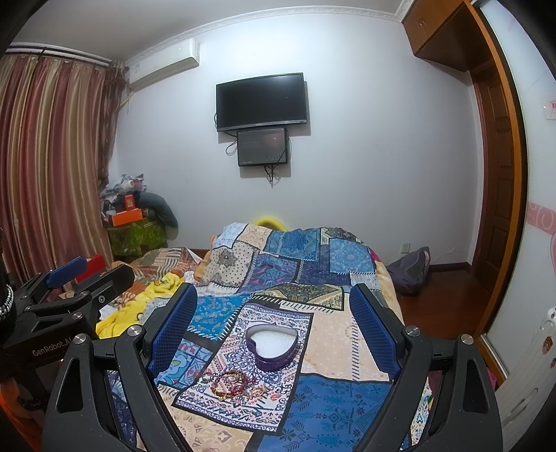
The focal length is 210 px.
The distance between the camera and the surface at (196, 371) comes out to 0.31 metres.
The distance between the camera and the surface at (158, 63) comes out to 1.44 metres.
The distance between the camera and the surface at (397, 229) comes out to 1.61 metres.
